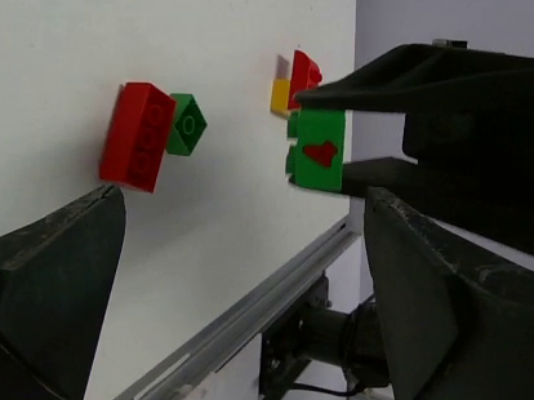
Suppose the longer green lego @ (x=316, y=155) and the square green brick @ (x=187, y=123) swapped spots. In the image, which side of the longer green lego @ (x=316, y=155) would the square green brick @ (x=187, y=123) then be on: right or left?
right

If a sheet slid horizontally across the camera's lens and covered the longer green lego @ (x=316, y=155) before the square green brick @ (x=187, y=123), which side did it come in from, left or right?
right

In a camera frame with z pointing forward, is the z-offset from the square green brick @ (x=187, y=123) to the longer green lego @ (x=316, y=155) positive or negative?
negative

